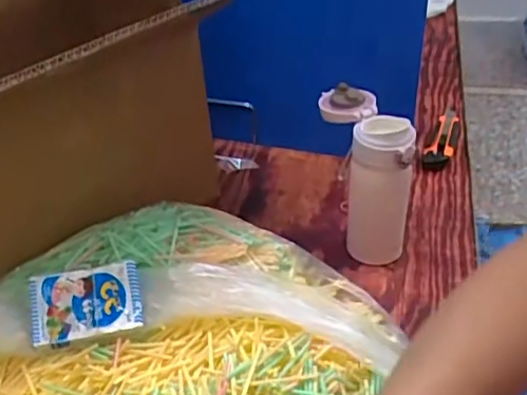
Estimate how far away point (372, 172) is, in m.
0.677
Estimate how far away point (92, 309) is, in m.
0.592
